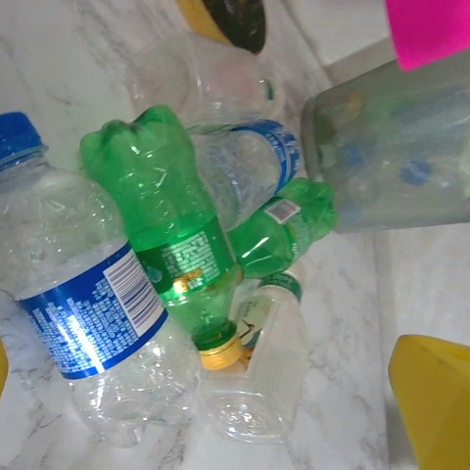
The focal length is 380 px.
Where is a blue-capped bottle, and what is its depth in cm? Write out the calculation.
Position in the image: (61, 254)
Edge pixels: (19, 305), (129, 245)
Span in the image = √((129 − 19)² + (305 − 245)²) = 125 px
Real span ≈ 5.2 cm
Depth = focal length × real span ÷ span in the image = 380 × 5.2 ÷ 125 = 15.8 cm
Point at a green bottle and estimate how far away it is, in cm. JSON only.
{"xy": [141, 161], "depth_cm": 19.8}
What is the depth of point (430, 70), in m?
0.416
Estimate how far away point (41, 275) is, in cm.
15.1
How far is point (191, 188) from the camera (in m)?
0.211
